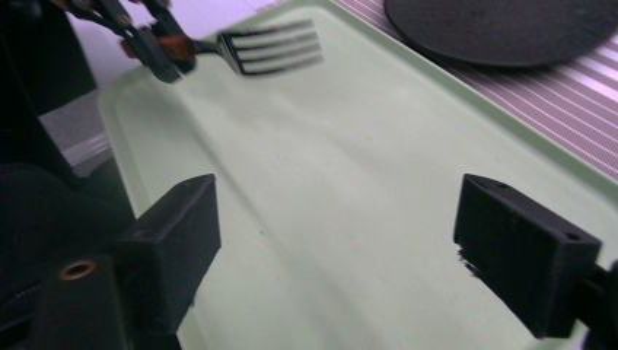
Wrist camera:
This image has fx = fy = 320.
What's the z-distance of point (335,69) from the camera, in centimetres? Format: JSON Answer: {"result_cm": 30.1}
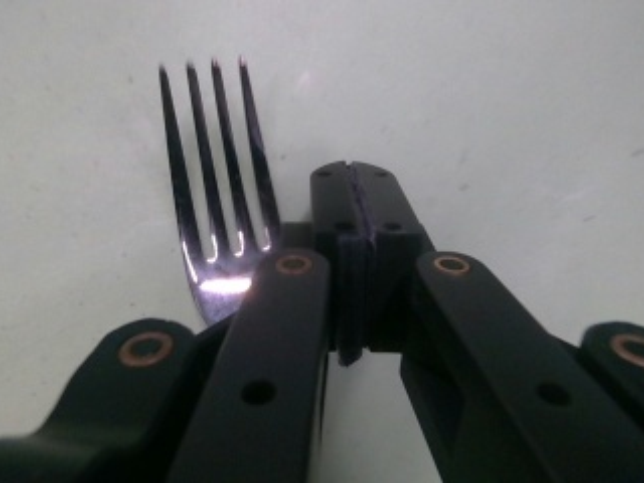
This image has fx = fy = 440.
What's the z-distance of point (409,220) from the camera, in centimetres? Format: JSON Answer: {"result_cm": 8.6}
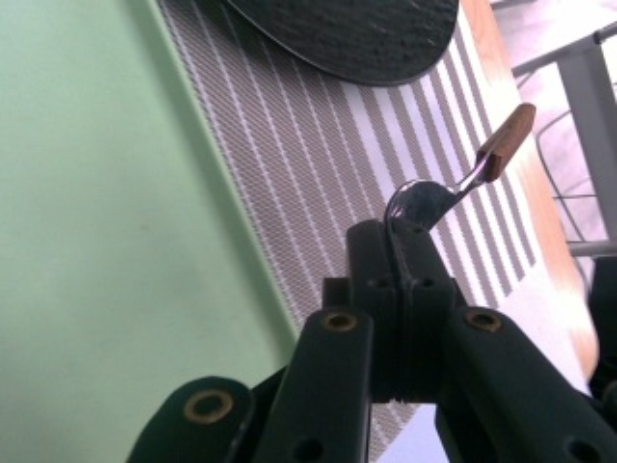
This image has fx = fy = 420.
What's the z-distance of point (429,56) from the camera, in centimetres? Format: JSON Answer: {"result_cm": 23.0}
